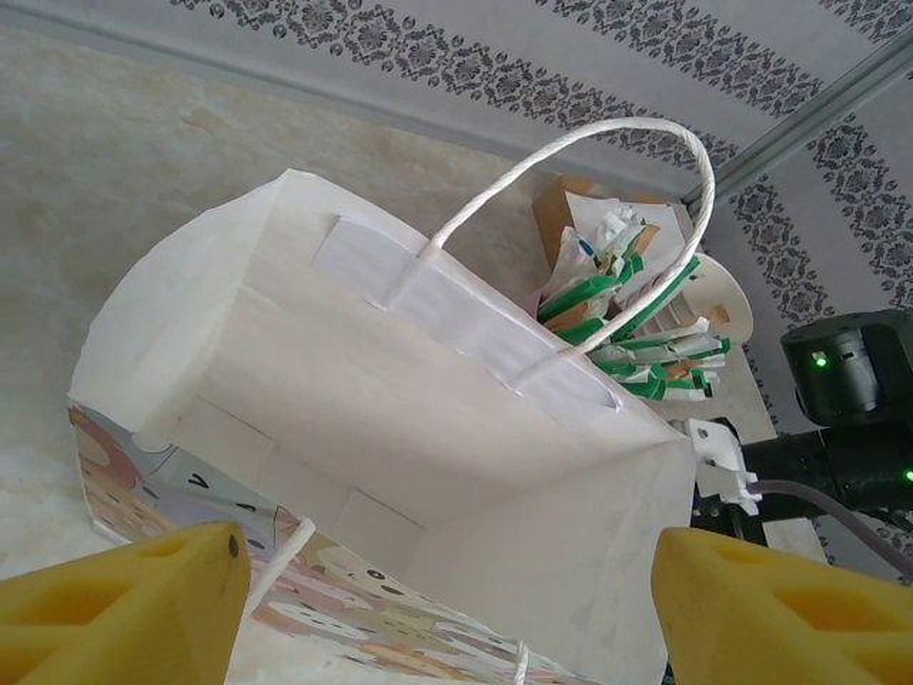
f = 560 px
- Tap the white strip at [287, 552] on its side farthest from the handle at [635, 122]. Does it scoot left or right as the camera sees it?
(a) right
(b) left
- a
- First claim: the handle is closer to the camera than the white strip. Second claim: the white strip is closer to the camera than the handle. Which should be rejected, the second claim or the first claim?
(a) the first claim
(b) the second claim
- a
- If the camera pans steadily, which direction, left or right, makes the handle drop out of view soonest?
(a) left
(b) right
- a
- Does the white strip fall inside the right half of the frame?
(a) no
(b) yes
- a
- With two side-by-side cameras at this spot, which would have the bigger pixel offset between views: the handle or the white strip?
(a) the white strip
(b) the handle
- a
